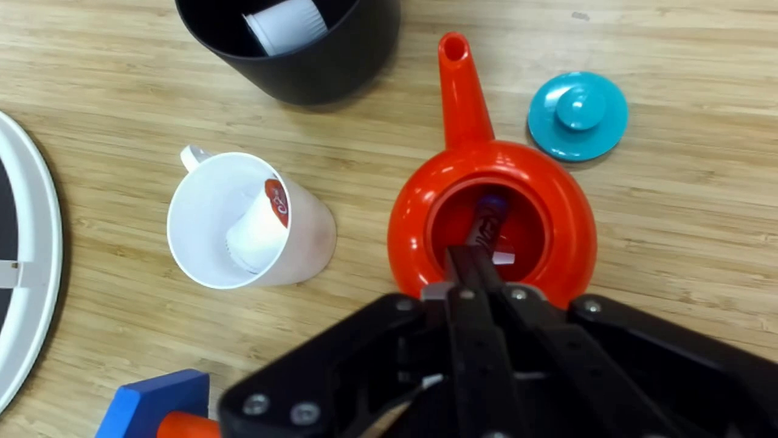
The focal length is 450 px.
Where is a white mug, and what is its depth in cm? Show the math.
Position in the image: (183, 232)
Opposite edges: (166, 225), (331, 214)
Size in the image = √((331 − 166)² + (225 − 214)²) = 165 px
Physical size ≈ 9.7 cm
Distance from the camera = focal length × physical size ÷ size in the image = 450 × 9.7 ÷ 165 = 26.5 cm
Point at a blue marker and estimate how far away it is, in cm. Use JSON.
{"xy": [485, 222], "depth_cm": 21.9}
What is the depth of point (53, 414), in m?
0.335
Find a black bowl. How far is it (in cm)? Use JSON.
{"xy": [346, 67], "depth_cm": 26.8}
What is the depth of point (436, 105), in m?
0.304
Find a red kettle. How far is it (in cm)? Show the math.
Position in the image: (571, 212)
Opposite edges: (426, 162), (590, 208)
Size in the image = √((590 − 426)² + (208 − 162)²) = 170 px
Physical size ≈ 7.9 cm
Distance from the camera = focal length × physical size ÷ size in the image = 450 × 7.9 ÷ 170 = 20.9 cm
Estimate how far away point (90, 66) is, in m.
0.375
